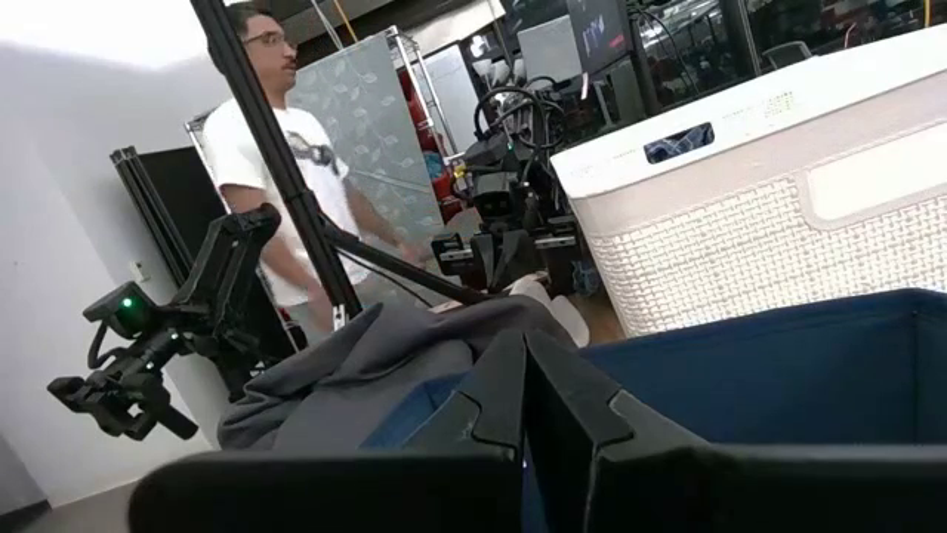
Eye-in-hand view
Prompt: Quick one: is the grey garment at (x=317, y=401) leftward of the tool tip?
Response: yes

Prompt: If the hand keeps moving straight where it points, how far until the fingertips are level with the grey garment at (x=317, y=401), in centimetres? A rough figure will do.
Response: 24cm

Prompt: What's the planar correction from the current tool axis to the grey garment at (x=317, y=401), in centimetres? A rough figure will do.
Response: left: 15cm, down: 19cm

